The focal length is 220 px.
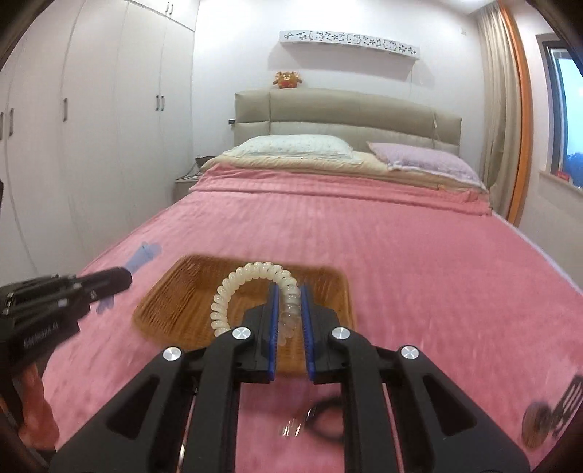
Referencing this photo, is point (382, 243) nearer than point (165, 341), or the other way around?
point (165, 341)

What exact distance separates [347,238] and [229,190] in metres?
0.607

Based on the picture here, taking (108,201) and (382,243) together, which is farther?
(108,201)

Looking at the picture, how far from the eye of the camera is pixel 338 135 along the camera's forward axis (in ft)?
4.885

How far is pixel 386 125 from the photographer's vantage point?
143.9 cm

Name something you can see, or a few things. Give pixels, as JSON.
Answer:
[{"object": "cream spiral coil hair tie", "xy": [251, 277]}]

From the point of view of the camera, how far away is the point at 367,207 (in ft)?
2.689

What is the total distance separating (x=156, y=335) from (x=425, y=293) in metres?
0.454

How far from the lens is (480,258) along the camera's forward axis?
0.484m

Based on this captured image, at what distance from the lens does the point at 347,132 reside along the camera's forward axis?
1483 mm

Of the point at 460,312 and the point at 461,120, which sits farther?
the point at 461,120

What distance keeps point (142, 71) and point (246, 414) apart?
183.1cm

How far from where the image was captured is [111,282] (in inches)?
4.75

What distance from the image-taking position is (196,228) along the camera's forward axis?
2.043ft

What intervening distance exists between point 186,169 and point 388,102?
5.942ft

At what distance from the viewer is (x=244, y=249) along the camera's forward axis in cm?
52.2

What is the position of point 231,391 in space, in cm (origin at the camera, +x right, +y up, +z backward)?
(-1.7, -4.6, -5.4)

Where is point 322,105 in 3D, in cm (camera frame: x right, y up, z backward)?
(23.8, 96.8, -144.6)
